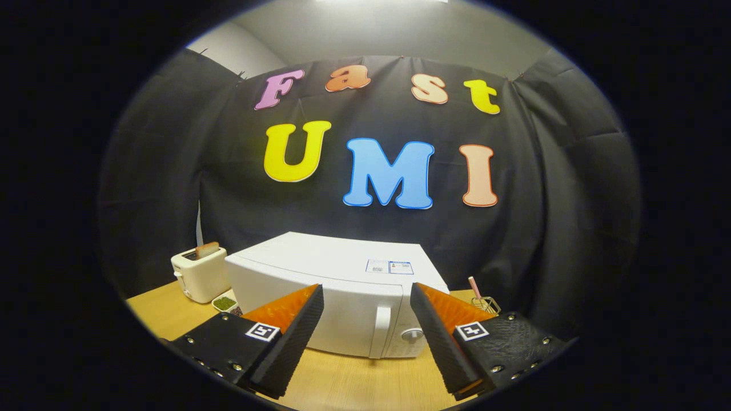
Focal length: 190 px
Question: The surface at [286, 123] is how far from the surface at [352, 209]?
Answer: 57.6 cm

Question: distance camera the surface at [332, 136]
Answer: 70.8 cm

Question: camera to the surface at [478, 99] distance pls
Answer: 66.2 cm

